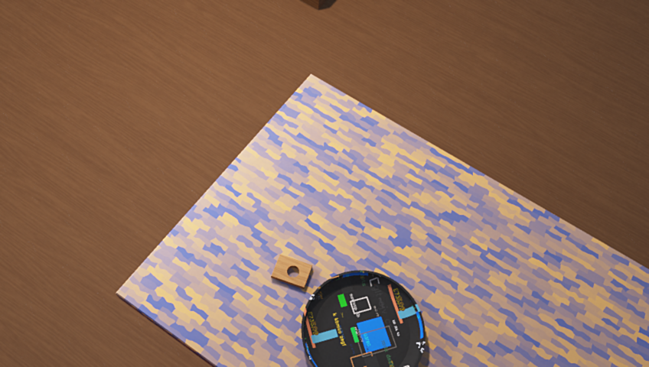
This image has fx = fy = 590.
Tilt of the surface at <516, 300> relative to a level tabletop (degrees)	0
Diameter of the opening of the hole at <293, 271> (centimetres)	2.2
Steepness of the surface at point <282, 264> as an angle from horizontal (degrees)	0
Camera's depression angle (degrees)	61
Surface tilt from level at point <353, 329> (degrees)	0
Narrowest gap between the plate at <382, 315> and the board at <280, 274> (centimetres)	2.2
